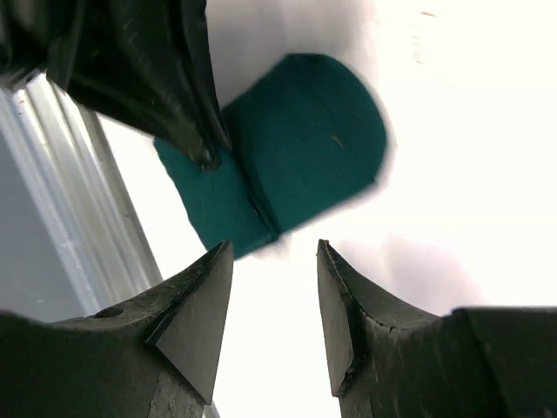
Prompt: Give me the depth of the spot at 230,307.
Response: 0.255 metres

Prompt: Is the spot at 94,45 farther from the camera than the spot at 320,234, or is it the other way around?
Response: the spot at 320,234

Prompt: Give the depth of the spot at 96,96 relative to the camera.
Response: 0.161 metres

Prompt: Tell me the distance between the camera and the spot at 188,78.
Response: 0.149 metres

